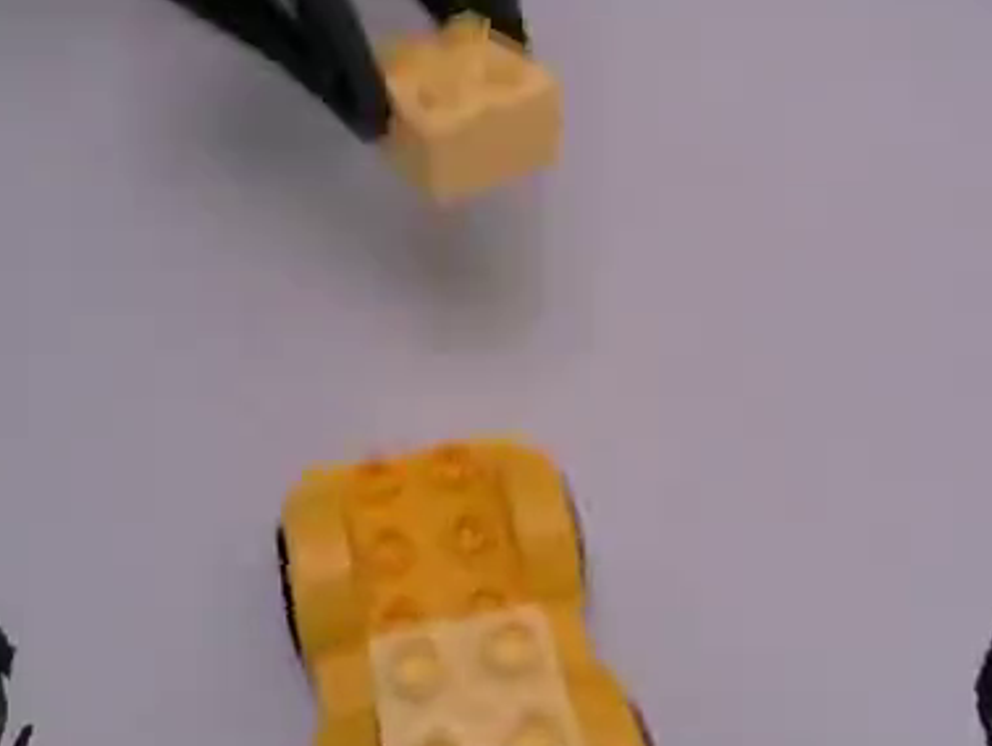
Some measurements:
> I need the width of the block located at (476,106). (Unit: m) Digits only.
0.035
